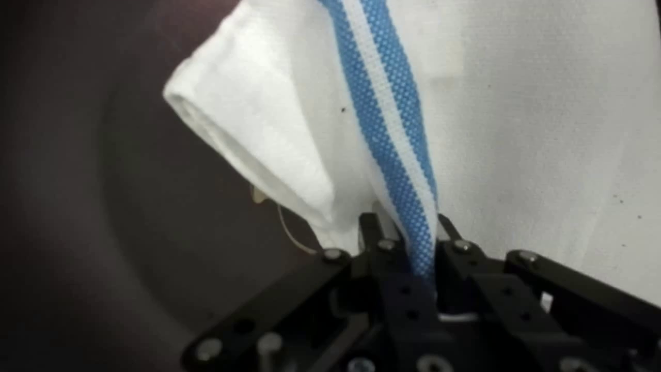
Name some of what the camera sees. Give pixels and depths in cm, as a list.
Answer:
- towel (516,129): 16.6 cm
- dark pan floor (165,207): 17.6 cm

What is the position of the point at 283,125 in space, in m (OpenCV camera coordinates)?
(-0.019, -0.024, 0.152)

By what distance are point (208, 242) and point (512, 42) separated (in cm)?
16.1

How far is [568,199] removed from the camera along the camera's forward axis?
172 mm

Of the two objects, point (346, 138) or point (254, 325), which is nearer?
point (254, 325)

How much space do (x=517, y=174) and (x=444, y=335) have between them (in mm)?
114

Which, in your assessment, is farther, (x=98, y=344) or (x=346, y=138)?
(x=98, y=344)

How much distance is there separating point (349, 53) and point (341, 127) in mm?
35

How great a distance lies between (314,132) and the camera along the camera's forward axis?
0.15 metres

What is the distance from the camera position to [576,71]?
0.513 feet

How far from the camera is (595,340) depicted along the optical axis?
4.08 inches

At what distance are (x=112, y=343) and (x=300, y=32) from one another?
177 millimetres

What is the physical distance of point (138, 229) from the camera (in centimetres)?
17.9

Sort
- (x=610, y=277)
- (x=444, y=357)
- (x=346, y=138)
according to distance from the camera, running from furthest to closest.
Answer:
(x=610, y=277)
(x=346, y=138)
(x=444, y=357)

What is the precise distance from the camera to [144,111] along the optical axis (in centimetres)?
16.2

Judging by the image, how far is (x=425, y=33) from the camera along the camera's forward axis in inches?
6.03

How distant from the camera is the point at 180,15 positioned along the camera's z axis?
0.493 ft

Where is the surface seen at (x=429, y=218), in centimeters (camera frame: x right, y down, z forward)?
(3.6, 1.2, 13.5)
